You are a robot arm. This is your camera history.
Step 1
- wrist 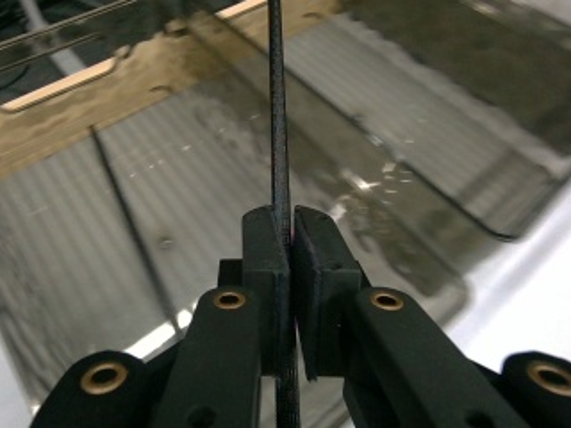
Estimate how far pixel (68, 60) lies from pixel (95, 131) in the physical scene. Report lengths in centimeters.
5.2
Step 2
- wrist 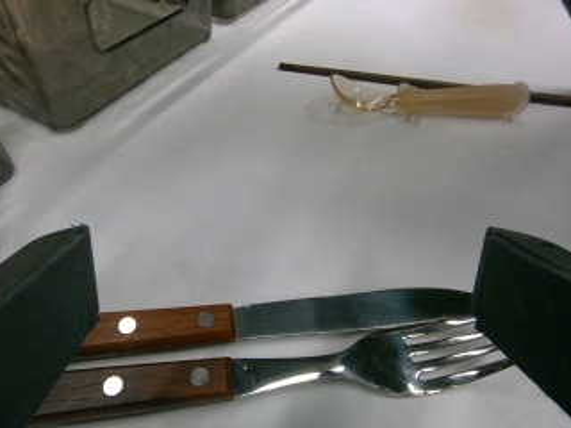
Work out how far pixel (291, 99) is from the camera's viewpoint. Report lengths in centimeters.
25.1
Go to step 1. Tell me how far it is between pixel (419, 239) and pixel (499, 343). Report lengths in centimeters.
7.9
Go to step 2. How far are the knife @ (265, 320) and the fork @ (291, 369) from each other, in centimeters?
2.0
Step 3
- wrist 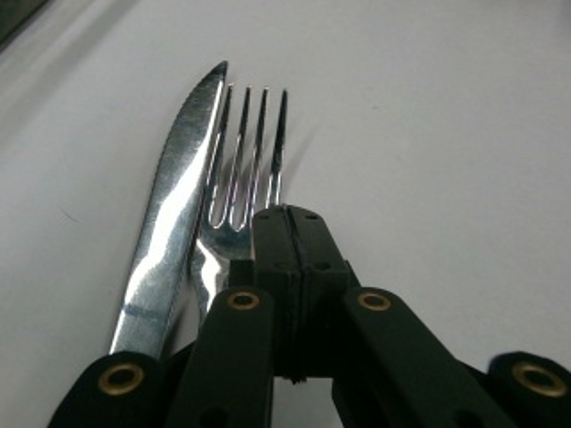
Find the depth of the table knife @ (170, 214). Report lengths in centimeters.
9.9
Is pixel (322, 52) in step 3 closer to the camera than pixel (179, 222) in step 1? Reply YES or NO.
YES
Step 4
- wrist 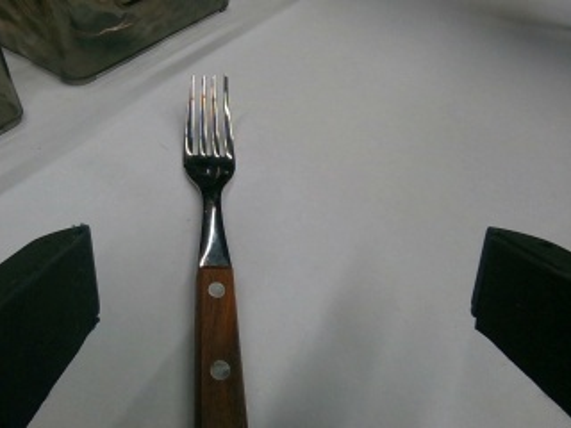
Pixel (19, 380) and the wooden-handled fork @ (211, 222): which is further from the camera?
wooden-handled fork @ (211, 222)
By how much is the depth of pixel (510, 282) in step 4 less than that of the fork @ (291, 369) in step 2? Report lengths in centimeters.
5.2
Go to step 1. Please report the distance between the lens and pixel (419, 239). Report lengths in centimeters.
21.4
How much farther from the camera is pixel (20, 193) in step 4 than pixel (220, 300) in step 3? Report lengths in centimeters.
8.1
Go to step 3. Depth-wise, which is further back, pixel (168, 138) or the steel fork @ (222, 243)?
pixel (168, 138)
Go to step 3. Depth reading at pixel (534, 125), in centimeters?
14.6
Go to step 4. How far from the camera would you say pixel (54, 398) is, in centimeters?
10.8
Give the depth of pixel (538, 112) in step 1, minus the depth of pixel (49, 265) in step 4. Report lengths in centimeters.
24.1
